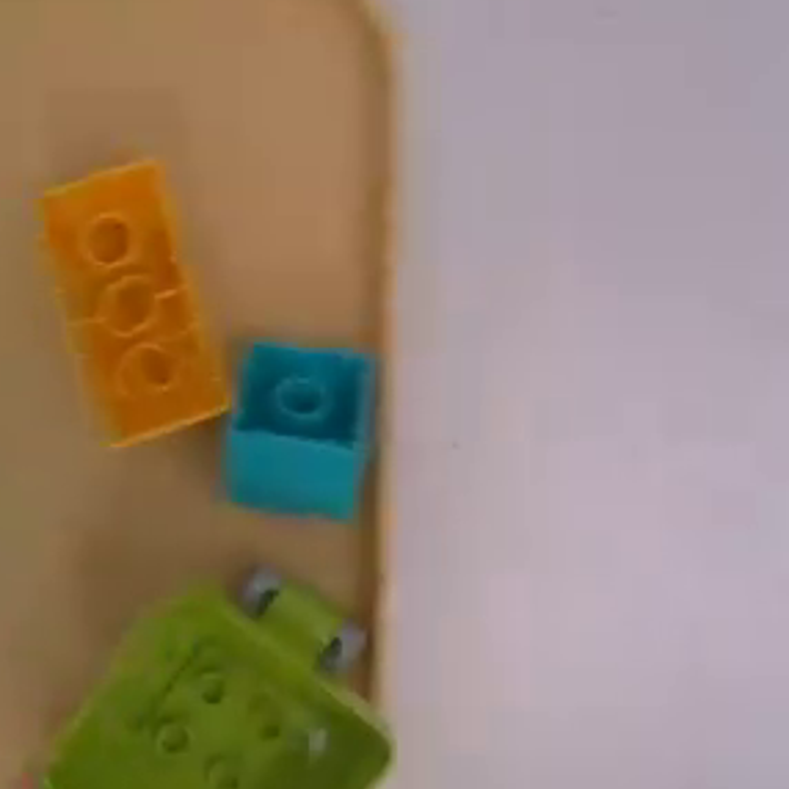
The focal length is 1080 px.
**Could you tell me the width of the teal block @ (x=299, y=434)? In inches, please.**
1.3in

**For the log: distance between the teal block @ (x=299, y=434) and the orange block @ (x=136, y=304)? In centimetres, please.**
5.1cm

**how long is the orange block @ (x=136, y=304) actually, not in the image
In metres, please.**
0.066m

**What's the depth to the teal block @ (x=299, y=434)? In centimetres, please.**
26.4cm

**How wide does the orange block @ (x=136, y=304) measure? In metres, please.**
0.034m

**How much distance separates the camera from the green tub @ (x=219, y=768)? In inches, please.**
10.2in

